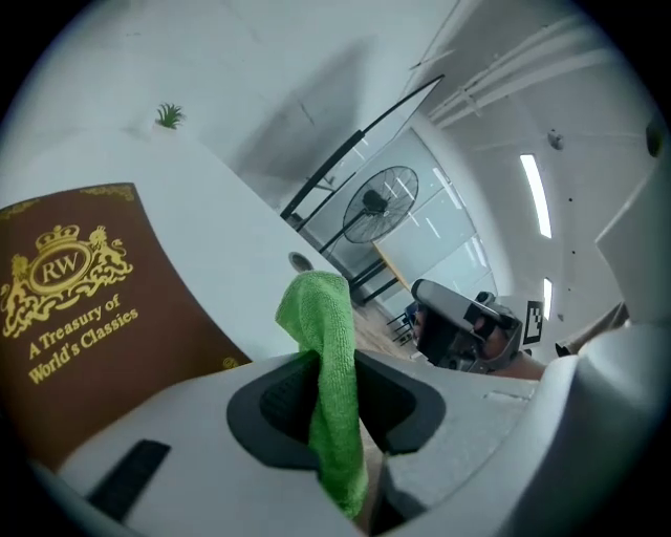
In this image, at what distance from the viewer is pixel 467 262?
2.752m

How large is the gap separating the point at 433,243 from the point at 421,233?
335 mm

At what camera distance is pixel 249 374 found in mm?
63

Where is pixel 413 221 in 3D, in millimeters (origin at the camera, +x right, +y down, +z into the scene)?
(1401, -846, 2565)

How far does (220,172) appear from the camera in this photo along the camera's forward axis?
0.988 ft

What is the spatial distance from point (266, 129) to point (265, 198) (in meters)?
0.688

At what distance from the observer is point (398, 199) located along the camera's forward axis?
1.349 metres

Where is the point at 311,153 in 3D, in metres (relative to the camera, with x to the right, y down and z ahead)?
(-0.183, -0.952, 1.122)

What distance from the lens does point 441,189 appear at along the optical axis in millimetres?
2278

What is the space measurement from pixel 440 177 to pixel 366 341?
9.512 ft

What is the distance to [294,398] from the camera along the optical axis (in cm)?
7.0

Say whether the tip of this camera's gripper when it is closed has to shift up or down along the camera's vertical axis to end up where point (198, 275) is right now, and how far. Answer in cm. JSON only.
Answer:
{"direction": "up", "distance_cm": 4.7}

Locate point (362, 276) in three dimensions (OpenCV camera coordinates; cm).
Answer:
(46.6, 11.3, 261.1)

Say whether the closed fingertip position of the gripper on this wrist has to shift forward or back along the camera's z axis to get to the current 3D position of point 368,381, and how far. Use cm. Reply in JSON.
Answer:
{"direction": "back", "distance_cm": 3.4}

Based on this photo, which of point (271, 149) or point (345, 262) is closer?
point (271, 149)

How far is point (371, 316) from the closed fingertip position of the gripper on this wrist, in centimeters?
259.8

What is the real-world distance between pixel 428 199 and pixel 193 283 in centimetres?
312.0

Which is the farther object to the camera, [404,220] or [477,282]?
[477,282]

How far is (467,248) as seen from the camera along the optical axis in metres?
2.637

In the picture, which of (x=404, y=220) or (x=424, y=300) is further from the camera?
(x=404, y=220)

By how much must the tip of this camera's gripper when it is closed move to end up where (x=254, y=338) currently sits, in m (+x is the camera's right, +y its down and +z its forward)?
(-0.097, 0.023, 0.048)

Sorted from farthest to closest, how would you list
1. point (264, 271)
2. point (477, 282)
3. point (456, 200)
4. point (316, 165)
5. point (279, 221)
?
point (477, 282) > point (456, 200) > point (316, 165) > point (279, 221) > point (264, 271)

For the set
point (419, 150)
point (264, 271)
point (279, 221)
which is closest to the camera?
point (264, 271)

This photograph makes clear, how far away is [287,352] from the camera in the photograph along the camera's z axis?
0.178 meters

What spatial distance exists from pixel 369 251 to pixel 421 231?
1036 mm

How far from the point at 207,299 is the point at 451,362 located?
0.976ft

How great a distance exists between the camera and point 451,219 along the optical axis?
2475 mm
